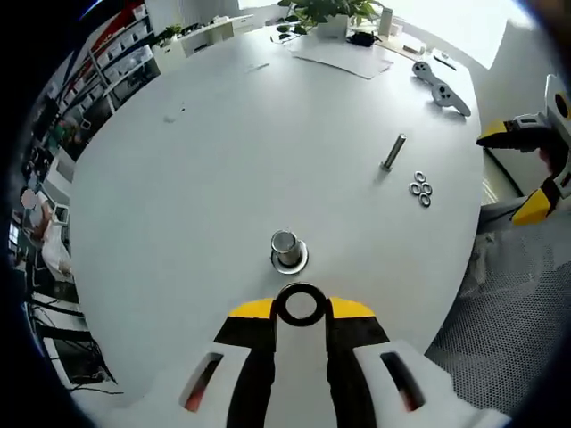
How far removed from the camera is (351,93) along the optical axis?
0.31 m

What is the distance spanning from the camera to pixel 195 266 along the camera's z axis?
0.627 ft

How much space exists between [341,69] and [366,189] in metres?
0.36

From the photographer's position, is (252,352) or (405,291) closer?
(252,352)

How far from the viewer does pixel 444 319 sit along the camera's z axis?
0.498 feet

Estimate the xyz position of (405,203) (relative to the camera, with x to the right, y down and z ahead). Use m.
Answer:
(0.137, -0.016, 0.212)

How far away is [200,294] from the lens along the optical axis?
0.585 feet

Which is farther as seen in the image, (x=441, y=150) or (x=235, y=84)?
(x=235, y=84)

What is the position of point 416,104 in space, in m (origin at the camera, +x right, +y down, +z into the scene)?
(0.263, -0.248, 0.304)

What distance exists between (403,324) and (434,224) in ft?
0.43

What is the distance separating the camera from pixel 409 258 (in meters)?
0.19

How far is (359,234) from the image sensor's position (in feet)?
0.66

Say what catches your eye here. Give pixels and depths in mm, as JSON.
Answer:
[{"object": "thin bolt", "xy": [393, 152], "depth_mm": 201}, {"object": "washer", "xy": [300, 304], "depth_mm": 174}, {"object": "threaded stud", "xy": [285, 248], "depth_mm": 129}]

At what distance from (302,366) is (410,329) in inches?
4.88

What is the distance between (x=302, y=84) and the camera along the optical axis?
322 millimetres

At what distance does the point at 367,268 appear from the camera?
18.5 centimetres

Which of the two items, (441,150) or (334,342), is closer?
(334,342)

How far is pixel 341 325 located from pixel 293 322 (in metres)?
0.06
